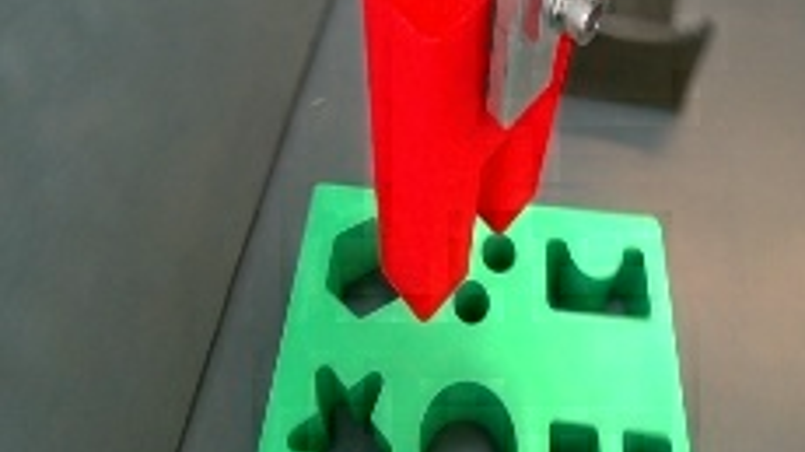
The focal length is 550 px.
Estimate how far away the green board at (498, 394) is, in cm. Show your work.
True span ≈ 22.9 cm
Edge pixels: (271, 394), (680, 394)
Apparent span = 680 - 271 = 409 px
Distance from the camera = focal length · true span / apparent span = 550 · 22.9 / 409 = 30.8 cm
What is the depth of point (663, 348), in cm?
31.6
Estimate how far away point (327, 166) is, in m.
0.442
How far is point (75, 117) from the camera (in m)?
0.332
